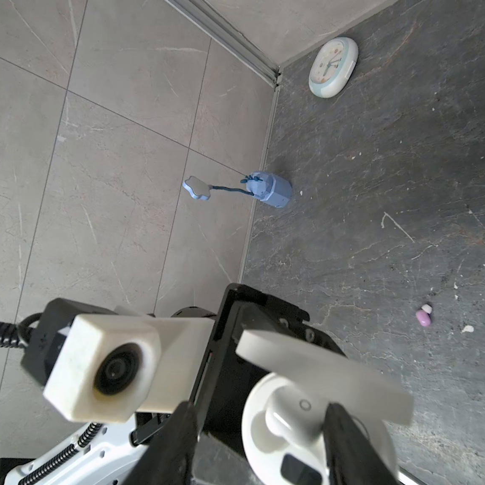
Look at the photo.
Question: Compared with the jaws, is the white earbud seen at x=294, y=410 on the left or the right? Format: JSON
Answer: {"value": "right"}

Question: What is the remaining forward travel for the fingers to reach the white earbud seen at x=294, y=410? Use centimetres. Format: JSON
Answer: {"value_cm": 0.8}

